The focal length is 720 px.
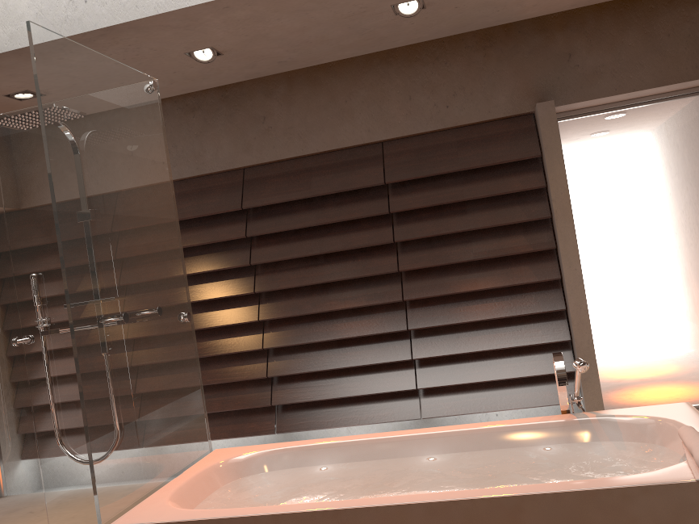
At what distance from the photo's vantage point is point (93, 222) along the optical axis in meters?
2.58

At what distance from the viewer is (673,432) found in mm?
2548

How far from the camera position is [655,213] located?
4561 millimetres

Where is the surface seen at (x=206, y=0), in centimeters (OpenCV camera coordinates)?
(-65, -118, 321)

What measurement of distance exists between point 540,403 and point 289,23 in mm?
2666

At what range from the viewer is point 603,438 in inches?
108

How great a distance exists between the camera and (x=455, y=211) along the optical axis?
4.54 meters

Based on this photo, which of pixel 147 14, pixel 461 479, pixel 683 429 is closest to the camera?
pixel 683 429

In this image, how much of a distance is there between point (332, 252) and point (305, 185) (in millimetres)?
483

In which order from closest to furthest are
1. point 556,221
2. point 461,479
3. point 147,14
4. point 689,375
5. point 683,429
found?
point 683,429, point 461,479, point 147,14, point 556,221, point 689,375

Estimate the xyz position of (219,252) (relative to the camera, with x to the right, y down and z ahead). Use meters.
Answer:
(-0.89, -0.07, 4.89)

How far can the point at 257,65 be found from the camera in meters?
4.29

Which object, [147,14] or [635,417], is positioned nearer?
[635,417]

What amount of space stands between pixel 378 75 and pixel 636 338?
238cm

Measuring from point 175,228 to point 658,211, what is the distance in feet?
10.1

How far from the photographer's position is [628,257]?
4.60 m

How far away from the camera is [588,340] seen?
4.16 meters

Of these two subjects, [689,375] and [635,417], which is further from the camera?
[689,375]

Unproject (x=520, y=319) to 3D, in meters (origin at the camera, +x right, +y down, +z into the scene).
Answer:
(1.07, 0.36, 4.49)

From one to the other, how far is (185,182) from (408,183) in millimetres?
1593

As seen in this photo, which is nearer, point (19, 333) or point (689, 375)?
point (19, 333)

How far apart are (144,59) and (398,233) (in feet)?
6.05

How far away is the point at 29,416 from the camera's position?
3.41m
